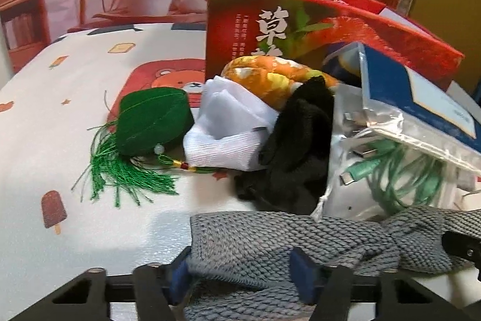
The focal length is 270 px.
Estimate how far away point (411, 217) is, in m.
0.173
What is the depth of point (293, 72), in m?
0.175
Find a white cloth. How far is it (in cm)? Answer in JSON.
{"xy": [233, 122], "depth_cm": 17.4}
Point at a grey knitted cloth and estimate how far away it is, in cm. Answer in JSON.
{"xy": [239, 251], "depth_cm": 14.3}
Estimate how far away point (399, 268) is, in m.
0.157
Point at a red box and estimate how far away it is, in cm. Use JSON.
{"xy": [292, 18], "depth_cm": 21.0}
